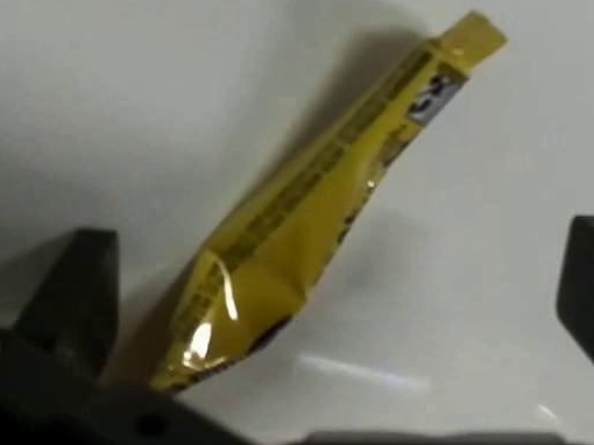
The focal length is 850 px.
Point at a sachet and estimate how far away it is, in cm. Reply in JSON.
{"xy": [311, 219], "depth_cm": 16.5}
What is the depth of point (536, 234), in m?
0.230
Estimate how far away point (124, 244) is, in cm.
15.8
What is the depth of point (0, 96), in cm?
12.9
